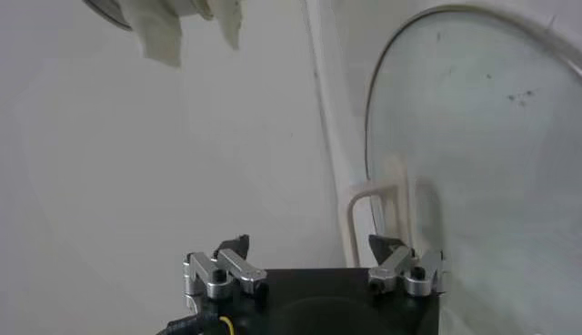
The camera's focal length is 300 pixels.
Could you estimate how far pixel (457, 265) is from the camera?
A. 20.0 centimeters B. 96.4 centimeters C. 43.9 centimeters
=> A
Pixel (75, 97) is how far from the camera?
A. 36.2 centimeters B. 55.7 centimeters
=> B
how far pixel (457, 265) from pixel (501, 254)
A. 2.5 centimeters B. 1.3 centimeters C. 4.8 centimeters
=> C
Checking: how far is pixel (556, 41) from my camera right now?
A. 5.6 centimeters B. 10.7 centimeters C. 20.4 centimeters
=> B
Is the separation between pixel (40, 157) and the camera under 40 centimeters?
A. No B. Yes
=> A
